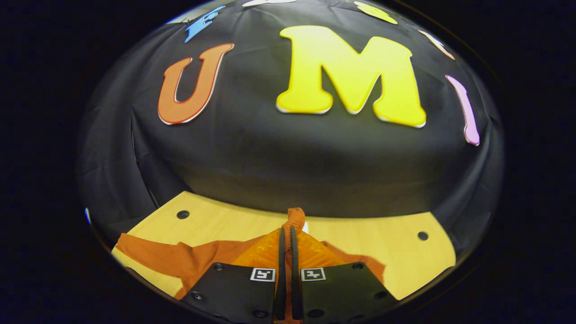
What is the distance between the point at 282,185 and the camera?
382mm

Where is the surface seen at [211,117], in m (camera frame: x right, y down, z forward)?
(-0.201, -0.144, 0.316)

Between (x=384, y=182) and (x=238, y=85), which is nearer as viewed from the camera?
(x=238, y=85)

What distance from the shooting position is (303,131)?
0.300 meters

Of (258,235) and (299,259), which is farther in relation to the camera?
(258,235)

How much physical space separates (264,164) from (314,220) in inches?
10.52

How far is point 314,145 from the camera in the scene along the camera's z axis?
1.011 ft

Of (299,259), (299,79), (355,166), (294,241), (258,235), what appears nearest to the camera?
(299,259)

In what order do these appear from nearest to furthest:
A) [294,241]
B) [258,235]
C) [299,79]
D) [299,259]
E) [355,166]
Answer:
[299,259] < [294,241] < [299,79] < [355,166] < [258,235]

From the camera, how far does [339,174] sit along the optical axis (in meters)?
0.336

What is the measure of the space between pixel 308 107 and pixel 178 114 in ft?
1.231

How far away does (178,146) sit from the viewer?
1.155ft

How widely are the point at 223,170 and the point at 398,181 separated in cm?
50.3

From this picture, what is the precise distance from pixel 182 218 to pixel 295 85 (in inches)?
22.76

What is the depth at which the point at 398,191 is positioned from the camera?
34.0 centimetres

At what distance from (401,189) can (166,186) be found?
87.7 cm

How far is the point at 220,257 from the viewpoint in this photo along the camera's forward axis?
25.8 cm

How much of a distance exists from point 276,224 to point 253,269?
383mm

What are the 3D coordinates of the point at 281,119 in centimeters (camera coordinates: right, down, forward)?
(-1.6, -11.4, 29.7)

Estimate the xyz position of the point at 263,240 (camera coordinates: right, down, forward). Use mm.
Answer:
(-22, 73, 107)

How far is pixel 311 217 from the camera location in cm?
45.0

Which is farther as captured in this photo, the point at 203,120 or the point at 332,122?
the point at 203,120

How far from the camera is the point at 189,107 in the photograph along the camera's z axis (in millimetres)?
304
